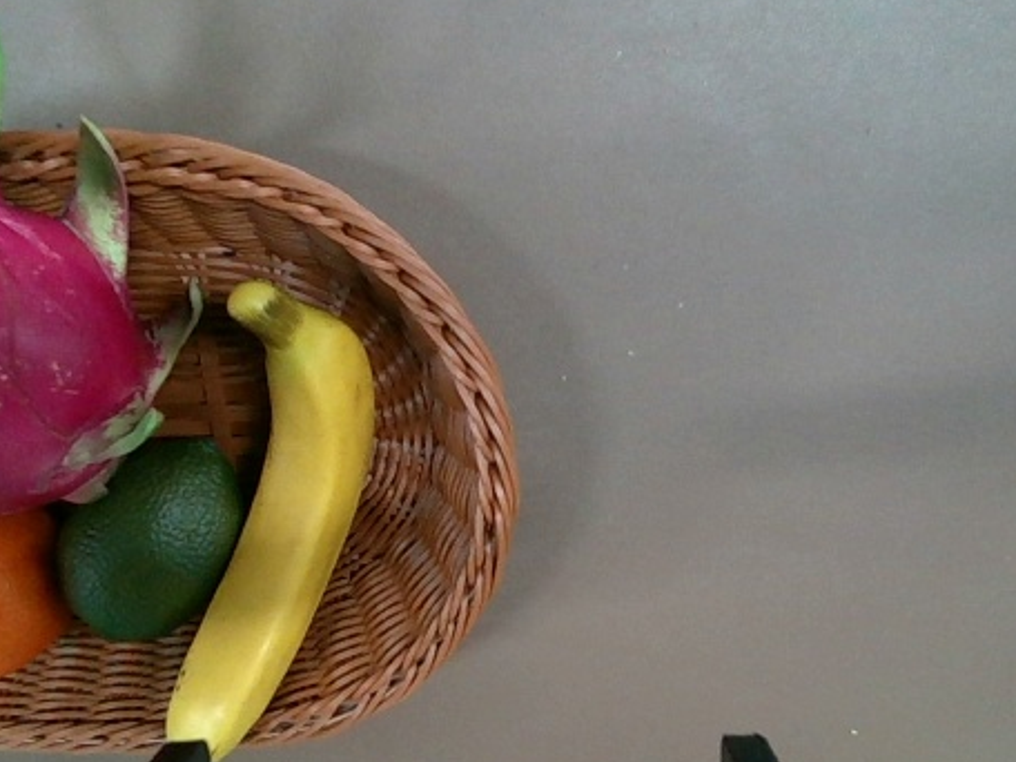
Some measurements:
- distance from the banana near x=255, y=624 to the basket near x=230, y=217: 15.5 cm.
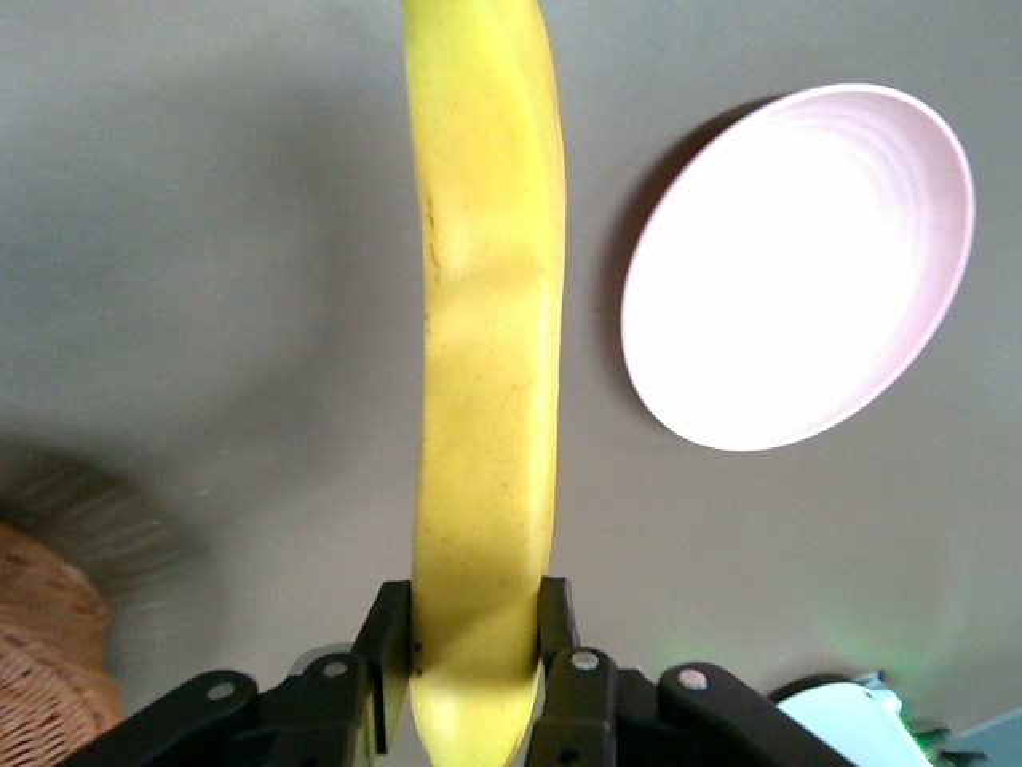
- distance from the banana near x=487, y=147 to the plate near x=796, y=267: 25.8 cm.
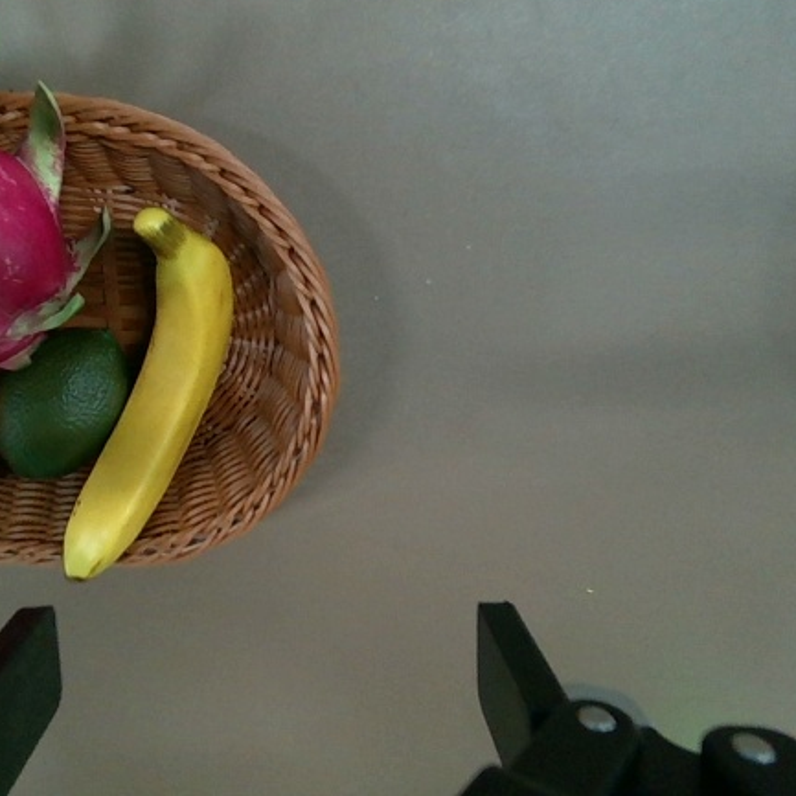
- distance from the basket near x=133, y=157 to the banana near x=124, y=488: 16.5 cm.
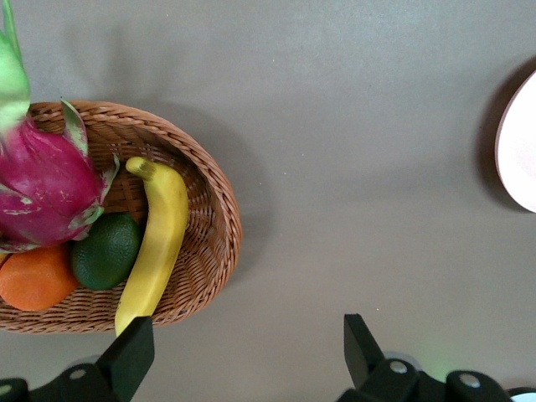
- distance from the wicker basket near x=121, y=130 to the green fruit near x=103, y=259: 13.1 cm.
